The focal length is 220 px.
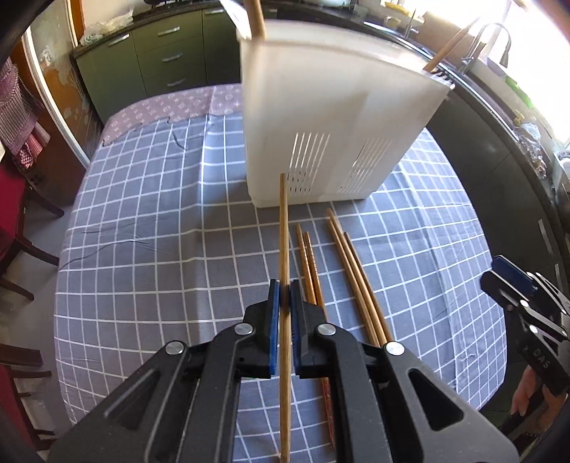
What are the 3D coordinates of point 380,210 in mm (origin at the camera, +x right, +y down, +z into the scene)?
(110, -26, 229)

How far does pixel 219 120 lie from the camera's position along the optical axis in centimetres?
26.5

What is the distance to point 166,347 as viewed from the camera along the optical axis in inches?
2.57

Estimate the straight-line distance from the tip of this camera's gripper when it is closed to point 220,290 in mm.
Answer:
72

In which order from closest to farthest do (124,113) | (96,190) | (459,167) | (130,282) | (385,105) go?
(385,105) → (130,282) → (96,190) → (124,113) → (459,167)

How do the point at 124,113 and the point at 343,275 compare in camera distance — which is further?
the point at 124,113

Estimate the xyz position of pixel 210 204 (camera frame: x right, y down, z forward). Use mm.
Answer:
(-73, -29, 210)

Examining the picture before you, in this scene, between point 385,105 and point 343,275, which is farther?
point 343,275

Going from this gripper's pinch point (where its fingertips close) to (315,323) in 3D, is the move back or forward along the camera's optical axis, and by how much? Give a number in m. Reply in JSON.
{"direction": "back", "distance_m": 0.045}

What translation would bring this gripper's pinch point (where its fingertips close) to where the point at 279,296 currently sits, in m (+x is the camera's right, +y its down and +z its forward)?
(-0.002, -0.001, -0.014)

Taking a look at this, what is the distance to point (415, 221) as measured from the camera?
0.228 meters

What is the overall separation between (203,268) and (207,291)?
0.021 metres

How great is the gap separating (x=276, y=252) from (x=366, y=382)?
0.150 m

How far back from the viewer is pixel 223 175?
0.225 metres

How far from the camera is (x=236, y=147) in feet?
0.804

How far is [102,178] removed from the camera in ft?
0.694

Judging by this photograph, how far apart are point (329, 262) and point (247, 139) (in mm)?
127

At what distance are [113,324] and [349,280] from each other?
230mm

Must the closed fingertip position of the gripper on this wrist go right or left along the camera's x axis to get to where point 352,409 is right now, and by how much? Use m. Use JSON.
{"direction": "right", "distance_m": 0.019}

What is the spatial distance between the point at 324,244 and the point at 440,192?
0.700ft

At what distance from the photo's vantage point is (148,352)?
0.474 ft

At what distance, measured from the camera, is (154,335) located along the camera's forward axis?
5.97 inches

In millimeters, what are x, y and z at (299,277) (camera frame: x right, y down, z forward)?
(14, 39, 189)

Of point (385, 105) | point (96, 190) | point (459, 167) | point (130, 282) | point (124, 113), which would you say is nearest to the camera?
point (385, 105)

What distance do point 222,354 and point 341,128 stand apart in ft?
0.456

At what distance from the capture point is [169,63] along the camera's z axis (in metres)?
1.012

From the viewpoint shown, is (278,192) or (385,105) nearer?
(385,105)
